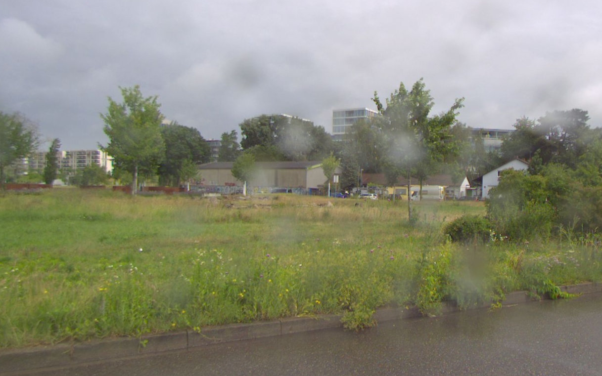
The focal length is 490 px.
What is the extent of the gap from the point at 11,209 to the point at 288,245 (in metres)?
11.7

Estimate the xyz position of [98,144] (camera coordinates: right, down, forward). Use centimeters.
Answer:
(-1215, -258, 3117)

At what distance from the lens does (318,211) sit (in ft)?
70.2

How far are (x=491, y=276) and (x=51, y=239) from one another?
924cm

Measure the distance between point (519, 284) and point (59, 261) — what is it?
7.17 m

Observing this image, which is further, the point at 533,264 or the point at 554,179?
the point at 554,179

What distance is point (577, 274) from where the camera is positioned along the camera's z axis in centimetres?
792

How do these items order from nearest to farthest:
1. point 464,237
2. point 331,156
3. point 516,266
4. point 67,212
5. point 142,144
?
point 516,266
point 464,237
point 67,212
point 142,144
point 331,156

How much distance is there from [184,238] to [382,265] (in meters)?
7.19

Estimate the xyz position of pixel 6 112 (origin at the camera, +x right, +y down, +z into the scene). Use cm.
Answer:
(-2736, -681, 4920)

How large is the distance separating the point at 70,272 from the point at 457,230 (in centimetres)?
856

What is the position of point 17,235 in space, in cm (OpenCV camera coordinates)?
(-619, 100, 1149)

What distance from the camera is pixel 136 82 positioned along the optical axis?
100 feet

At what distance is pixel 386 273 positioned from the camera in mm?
6461

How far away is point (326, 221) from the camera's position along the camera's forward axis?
60.2 ft

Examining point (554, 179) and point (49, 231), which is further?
point (554, 179)

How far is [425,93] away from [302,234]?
7.12m

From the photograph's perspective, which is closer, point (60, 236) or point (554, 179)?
point (60, 236)

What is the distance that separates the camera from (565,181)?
14.4 m

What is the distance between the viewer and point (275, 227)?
15.5m

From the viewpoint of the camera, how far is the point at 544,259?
8.04 meters

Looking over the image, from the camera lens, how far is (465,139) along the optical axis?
17.1 m

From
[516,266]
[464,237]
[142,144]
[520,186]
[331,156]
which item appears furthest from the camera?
[331,156]
